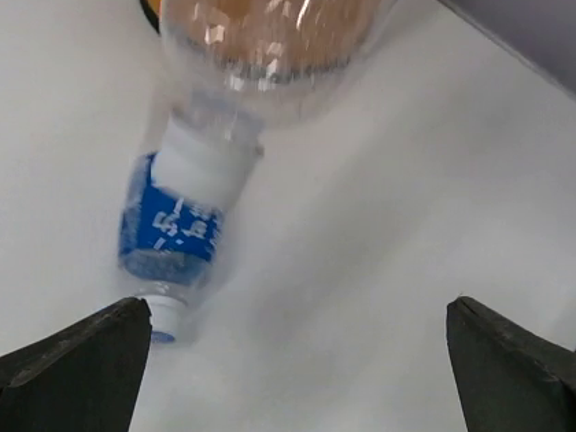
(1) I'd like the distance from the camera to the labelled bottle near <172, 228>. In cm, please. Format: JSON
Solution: {"answer_cm": 32.0}
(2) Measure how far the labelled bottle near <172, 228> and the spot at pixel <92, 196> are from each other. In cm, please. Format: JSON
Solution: {"answer_cm": 10.1}
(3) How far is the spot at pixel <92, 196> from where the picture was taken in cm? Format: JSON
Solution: {"answer_cm": 39.0}
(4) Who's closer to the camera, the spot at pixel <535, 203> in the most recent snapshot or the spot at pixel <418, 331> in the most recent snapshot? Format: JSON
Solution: {"answer": "spot at pixel <418, 331> in the most recent snapshot"}
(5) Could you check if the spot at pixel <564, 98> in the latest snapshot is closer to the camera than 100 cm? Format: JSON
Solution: {"answer": true}
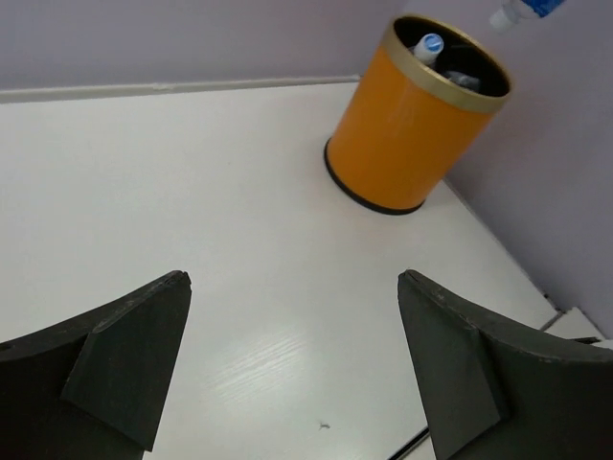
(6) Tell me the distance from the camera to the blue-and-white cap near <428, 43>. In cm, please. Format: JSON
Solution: {"answer_cm": 49.2}
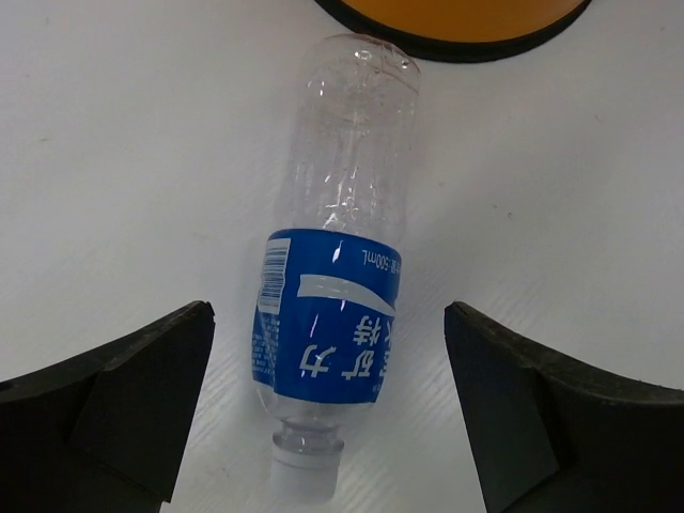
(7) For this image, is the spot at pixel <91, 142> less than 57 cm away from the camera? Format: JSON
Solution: {"answer": true}
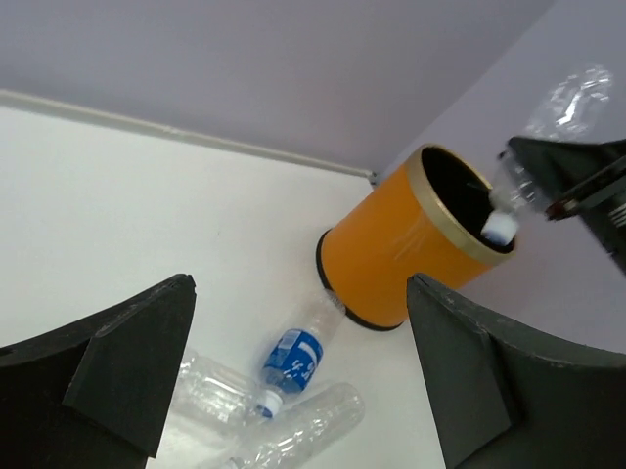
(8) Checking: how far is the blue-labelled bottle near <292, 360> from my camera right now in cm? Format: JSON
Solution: {"answer_cm": 49.1}
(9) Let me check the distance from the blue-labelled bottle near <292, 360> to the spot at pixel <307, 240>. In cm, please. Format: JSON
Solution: {"answer_cm": 27.2}
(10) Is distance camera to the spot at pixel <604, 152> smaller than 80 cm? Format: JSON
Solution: {"answer": true}
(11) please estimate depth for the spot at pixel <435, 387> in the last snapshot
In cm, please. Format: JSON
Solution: {"answer_cm": 11.8}
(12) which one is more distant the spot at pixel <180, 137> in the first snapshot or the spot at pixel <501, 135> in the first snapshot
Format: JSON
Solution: {"answer": "spot at pixel <501, 135> in the first snapshot"}
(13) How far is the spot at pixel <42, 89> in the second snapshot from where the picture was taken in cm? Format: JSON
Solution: {"answer_cm": 61.2}
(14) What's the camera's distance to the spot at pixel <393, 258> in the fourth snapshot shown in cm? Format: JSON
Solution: {"answer_cm": 58.4}
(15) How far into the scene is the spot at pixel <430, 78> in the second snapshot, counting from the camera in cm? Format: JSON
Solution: {"answer_cm": 50.8}
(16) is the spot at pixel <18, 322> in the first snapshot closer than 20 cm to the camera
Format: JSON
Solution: {"answer": false}
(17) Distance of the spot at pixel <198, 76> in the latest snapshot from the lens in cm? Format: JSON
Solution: {"answer_cm": 62.9}
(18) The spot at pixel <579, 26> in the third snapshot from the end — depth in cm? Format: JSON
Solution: {"answer_cm": 61.4}
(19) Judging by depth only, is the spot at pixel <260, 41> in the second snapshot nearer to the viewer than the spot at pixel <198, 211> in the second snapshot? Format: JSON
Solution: {"answer": false}
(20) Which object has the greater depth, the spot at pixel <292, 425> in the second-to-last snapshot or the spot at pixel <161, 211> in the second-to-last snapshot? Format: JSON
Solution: {"answer": "spot at pixel <161, 211> in the second-to-last snapshot"}
